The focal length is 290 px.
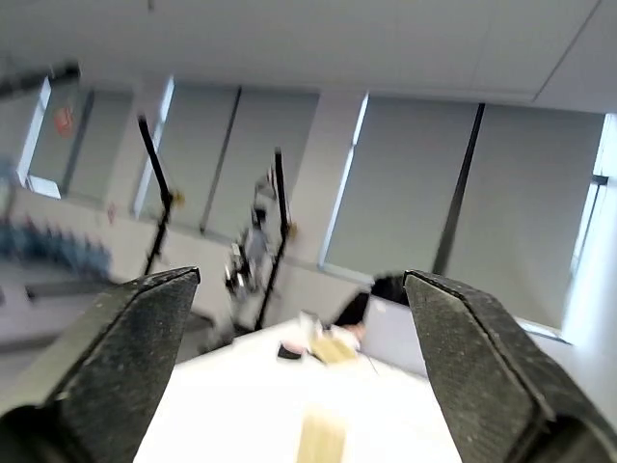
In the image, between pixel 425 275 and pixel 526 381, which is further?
pixel 425 275

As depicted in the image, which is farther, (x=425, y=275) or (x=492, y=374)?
(x=425, y=275)

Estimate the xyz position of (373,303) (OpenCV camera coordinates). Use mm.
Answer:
(236, 185, 1060)

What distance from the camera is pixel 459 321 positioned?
0.228 feet

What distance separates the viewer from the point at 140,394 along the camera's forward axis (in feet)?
0.222

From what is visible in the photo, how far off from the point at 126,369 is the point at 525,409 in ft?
0.252

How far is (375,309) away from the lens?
3.475 feet

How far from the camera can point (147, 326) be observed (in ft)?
0.232

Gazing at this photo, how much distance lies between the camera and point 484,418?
0.061m

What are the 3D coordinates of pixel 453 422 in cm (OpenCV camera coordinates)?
(3.5, 4.1, 7.1)

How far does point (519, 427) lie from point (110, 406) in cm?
7.6

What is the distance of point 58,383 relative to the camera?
47 millimetres

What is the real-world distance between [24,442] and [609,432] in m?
0.086

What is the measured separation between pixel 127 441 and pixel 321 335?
1050mm

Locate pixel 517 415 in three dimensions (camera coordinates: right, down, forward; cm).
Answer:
(3.7, 2.9, 5.2)

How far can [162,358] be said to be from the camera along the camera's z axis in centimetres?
7.8

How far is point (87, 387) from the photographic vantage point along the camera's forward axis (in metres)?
0.051

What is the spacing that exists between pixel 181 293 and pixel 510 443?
86mm

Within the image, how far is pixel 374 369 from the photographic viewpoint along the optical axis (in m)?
0.979

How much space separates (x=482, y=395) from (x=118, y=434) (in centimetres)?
7.6
